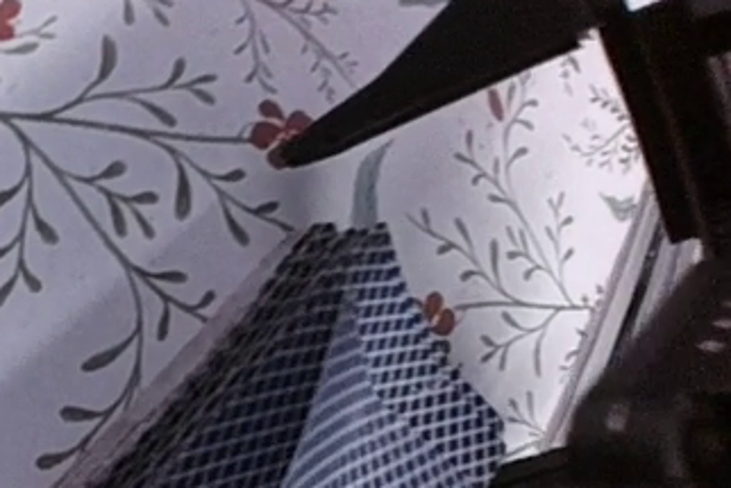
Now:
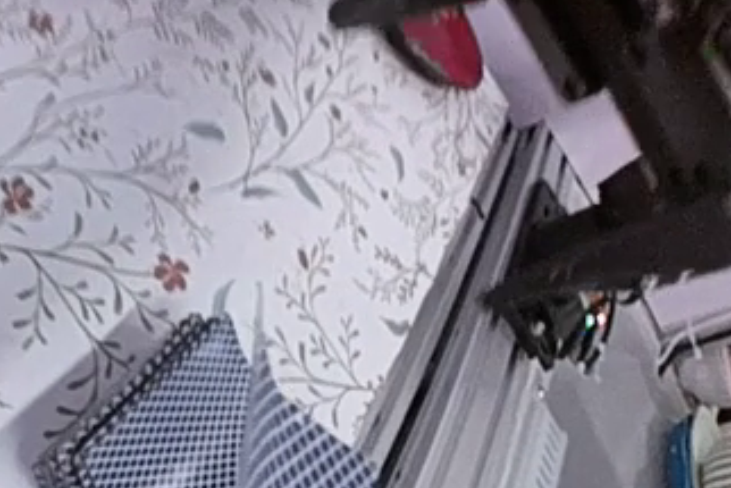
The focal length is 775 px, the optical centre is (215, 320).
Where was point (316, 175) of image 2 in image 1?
out of view
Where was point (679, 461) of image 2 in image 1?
out of view
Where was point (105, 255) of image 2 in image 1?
[159, 110]
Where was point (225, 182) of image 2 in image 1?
out of view
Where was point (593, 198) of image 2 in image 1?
out of view
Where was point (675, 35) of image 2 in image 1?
out of view
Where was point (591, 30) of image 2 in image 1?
out of view
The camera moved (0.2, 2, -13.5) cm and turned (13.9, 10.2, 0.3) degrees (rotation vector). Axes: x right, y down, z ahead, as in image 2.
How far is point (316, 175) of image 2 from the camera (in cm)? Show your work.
Same point in image 1: out of view, so can't triangulate
Depth by eye ≈ 41.1 cm
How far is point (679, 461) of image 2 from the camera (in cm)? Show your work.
Same point in image 1: out of view, so can't triangulate
Depth by eye ≈ 66.1 cm
